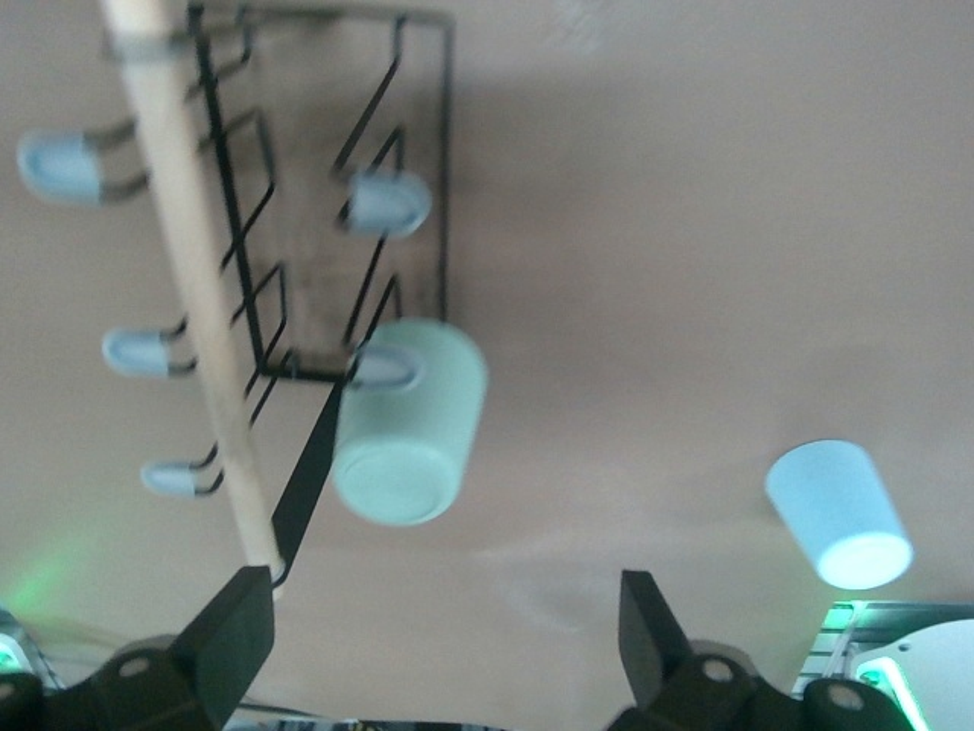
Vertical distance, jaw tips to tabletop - 23.8 cm
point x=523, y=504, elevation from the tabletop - 0.0 cm
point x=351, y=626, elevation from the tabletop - 0.0 cm
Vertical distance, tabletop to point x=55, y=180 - 15.4 cm
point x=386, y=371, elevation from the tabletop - 15.2 cm
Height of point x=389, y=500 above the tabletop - 14.6 cm
